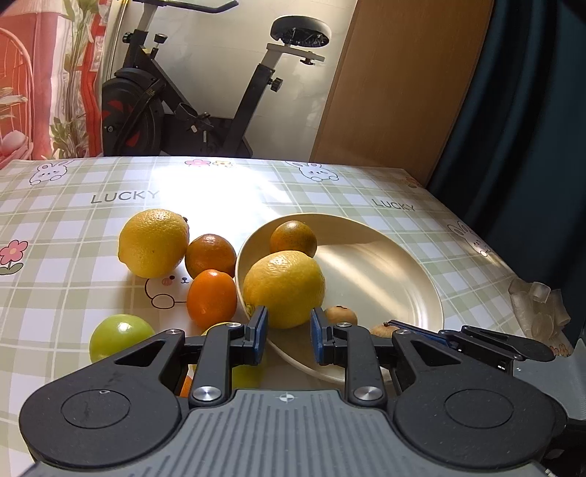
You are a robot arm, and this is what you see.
### Tell me how far into the scene pixel (x=415, y=118) sits, measured from the camera.
About 526 millimetres.

### How far away does pixel (x=185, y=92) sit from the point where this was shot?
About 1087 millimetres.

### Is pixel (x=156, y=220) out past 94 millimetres from the camera?
Yes.

